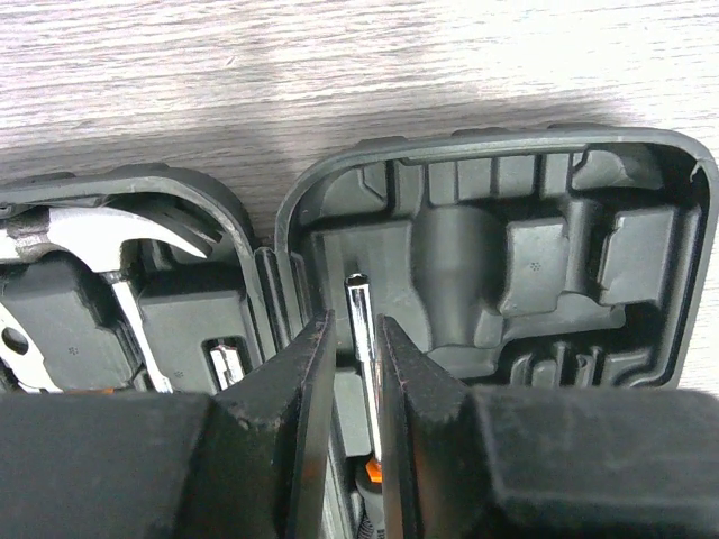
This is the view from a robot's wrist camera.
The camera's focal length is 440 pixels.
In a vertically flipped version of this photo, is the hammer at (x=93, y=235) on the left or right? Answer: left
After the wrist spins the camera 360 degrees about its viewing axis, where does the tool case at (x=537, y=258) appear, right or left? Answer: right
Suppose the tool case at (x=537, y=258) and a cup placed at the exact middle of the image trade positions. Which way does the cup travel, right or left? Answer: right
